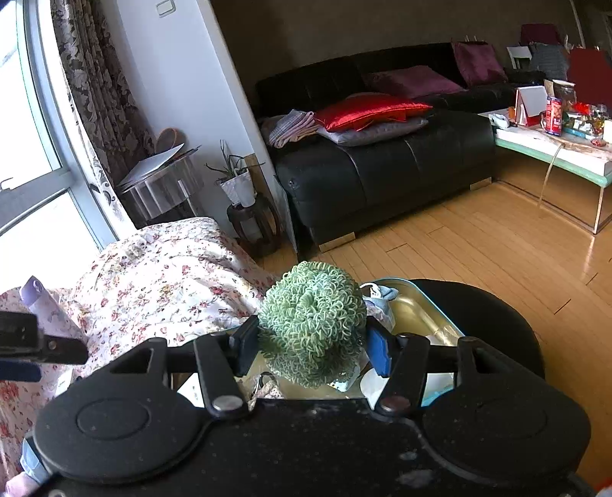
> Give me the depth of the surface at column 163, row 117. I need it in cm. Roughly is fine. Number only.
104
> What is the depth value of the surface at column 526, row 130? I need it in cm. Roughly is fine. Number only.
89
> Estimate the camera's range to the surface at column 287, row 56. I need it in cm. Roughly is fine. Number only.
191
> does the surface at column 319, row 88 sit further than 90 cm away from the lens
Yes
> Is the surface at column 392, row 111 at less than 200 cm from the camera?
Yes
